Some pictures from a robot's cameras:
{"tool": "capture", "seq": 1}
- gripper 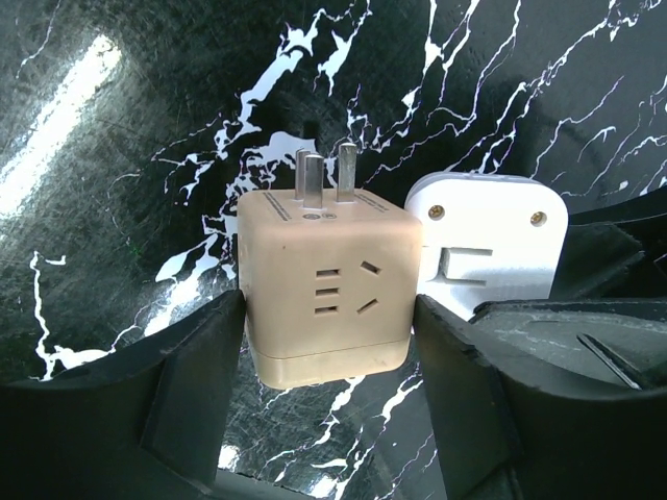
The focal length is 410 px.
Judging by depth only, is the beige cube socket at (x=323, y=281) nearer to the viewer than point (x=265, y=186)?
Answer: yes
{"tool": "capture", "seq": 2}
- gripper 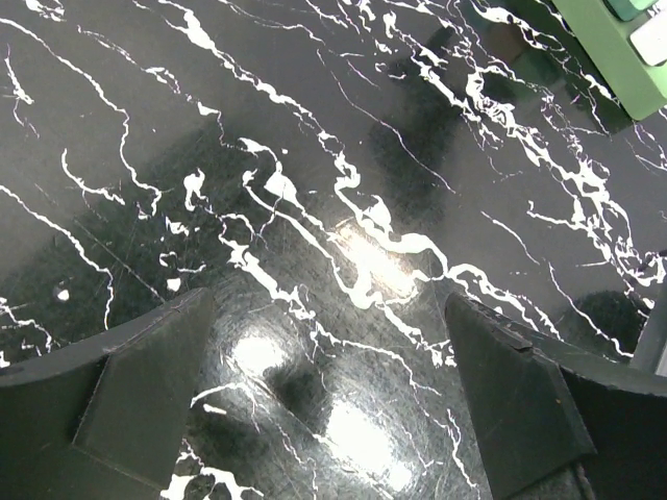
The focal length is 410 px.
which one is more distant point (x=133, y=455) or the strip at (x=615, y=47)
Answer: the strip at (x=615, y=47)
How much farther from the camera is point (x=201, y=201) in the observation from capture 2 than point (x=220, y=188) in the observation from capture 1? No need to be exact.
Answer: 0.06 m
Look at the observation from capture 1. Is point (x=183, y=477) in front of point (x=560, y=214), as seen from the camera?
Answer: yes
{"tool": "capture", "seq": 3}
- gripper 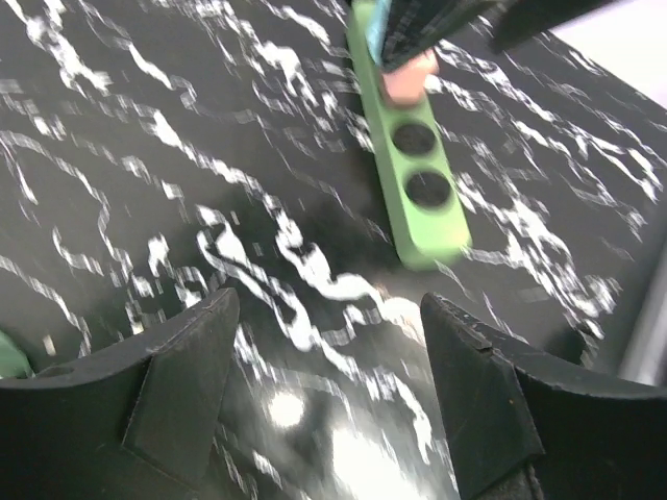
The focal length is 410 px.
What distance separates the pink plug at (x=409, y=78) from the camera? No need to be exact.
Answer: about 0.29 m
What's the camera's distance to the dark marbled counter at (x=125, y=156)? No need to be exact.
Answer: about 0.29 m
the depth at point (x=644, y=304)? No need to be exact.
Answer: about 0.33 m
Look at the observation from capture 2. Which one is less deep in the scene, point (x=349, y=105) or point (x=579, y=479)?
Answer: point (x=579, y=479)
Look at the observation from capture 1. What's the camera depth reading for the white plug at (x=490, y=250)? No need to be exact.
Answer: about 0.15 m
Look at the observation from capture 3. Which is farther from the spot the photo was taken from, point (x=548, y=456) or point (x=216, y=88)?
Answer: point (x=216, y=88)
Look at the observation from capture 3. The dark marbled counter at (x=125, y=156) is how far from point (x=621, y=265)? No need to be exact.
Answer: about 0.41 m
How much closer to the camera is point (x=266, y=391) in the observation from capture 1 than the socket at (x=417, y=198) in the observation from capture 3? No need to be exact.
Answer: 0.09 m
